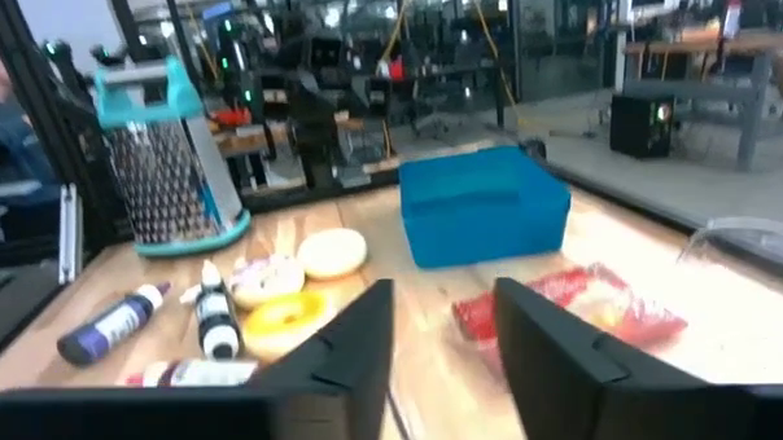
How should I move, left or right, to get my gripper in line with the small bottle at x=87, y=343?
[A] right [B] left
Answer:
B
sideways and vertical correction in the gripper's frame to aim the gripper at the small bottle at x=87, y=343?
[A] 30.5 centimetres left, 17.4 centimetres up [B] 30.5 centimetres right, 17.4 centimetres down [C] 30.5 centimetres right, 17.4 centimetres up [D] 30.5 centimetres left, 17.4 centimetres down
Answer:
D
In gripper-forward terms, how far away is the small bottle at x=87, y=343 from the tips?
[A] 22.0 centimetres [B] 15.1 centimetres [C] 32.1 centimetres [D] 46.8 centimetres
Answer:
A
